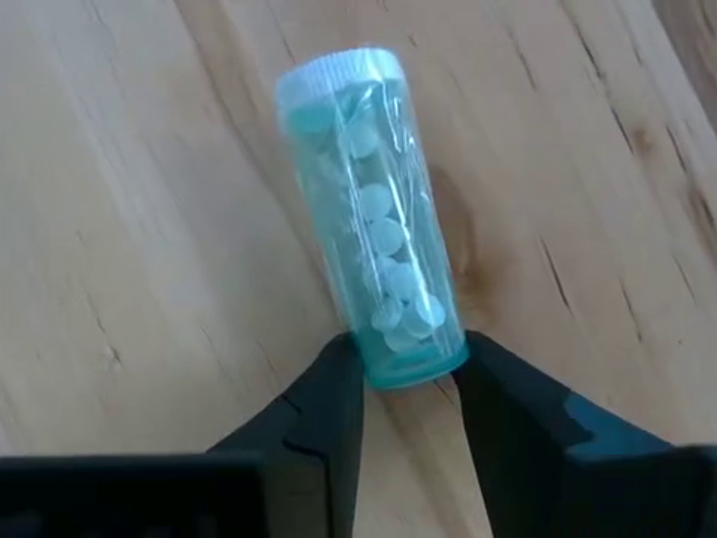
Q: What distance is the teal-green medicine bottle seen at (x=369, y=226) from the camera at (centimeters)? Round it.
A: Roughly 9 cm from the viewpoint.
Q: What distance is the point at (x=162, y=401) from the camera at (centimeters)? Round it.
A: Roughly 11 cm from the viewpoint.
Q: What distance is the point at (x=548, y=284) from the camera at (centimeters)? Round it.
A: Roughly 10 cm from the viewpoint.
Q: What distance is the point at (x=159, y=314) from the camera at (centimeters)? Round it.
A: Roughly 11 cm from the viewpoint.
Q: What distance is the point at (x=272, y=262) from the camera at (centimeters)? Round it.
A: Roughly 11 cm from the viewpoint.
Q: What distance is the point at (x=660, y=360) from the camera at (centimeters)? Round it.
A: Roughly 10 cm from the viewpoint.
